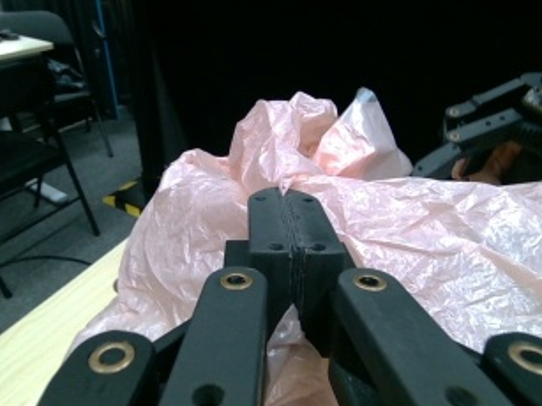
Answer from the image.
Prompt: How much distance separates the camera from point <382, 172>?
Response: ~17.6cm.

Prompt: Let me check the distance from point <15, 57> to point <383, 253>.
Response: ~175.1cm.

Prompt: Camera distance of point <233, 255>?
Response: ~9.3cm.

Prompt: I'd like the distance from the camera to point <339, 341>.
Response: ~8.0cm.

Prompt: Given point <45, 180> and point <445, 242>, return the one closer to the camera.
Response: Point <445, 242>.

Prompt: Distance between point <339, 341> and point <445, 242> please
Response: ~5.7cm.

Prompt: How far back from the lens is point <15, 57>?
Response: ~141.3cm.

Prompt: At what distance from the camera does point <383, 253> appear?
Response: ~11.6cm.

